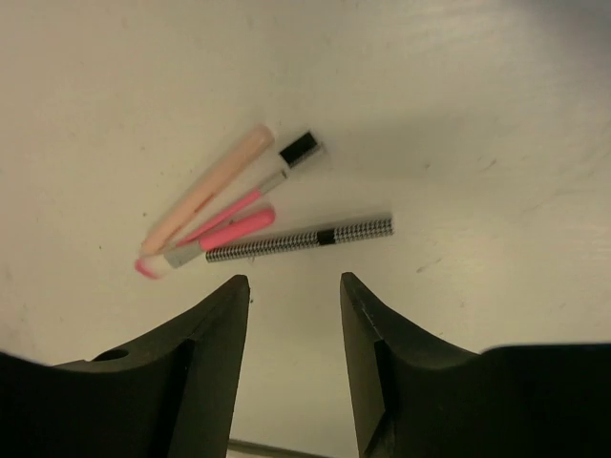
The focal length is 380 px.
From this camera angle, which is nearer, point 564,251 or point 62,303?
point 564,251

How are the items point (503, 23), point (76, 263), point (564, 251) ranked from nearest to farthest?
point (503, 23) → point (564, 251) → point (76, 263)

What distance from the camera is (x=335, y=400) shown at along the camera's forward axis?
0.28m

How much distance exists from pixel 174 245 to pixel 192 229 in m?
0.02

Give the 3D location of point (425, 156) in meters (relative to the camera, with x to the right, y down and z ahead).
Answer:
(0.063, -0.040, 0.201)

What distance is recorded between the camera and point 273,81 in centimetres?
21.0

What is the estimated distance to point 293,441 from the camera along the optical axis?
1.034 feet

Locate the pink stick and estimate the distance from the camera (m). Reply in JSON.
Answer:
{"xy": [239, 227], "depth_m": 0.245}

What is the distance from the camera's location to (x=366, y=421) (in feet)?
0.25

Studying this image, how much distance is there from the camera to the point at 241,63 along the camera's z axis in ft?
0.69

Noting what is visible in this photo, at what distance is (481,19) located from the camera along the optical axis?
172 millimetres

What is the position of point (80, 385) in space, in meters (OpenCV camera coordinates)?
(-0.026, 0.018, 0.043)

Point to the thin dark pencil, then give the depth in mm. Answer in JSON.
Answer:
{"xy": [301, 239], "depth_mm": 238}

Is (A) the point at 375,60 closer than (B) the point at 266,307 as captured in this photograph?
Yes

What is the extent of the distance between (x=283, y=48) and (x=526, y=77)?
0.12 metres

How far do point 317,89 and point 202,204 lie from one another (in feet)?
0.34

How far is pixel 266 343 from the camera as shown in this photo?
0.28m

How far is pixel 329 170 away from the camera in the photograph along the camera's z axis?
8.63 inches

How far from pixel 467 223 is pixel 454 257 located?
0.02 m
